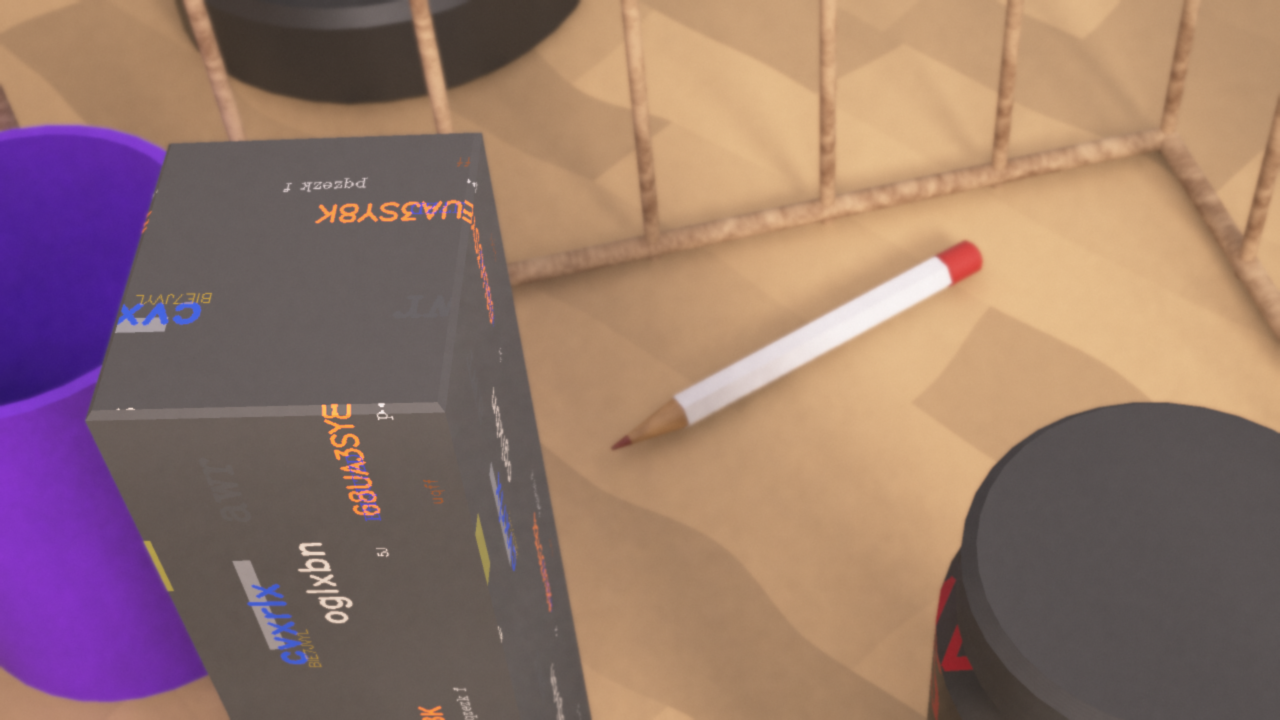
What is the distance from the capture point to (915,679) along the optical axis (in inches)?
15.20

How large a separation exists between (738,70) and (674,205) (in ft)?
0.191

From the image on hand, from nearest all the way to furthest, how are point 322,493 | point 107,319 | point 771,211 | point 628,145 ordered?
point 322,493
point 107,319
point 771,211
point 628,145

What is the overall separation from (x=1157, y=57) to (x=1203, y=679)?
1.061ft

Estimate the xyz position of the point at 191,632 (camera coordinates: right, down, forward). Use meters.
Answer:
(-0.057, 0.035, 0.228)

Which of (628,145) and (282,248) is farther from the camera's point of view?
(628,145)

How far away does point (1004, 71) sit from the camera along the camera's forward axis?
452 millimetres

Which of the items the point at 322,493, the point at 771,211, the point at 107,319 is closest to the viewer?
the point at 322,493

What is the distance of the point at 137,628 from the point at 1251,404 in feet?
0.854

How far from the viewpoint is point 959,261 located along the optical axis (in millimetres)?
454

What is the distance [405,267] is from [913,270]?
26.4cm

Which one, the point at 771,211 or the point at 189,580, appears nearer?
the point at 189,580

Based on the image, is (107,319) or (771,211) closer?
(107,319)

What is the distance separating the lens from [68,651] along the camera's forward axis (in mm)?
382

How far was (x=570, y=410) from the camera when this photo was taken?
443 millimetres

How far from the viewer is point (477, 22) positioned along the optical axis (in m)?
0.510

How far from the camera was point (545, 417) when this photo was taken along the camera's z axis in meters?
0.442

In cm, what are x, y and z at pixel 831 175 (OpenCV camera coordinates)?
(4.9, -4.8, 46.4)

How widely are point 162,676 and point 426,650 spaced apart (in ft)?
0.602

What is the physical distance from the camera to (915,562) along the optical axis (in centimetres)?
40.6

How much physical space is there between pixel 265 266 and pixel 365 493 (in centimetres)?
2.9

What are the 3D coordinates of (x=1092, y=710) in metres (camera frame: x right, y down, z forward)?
(0.056, 0.044, 0.224)

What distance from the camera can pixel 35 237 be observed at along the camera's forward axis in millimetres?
396
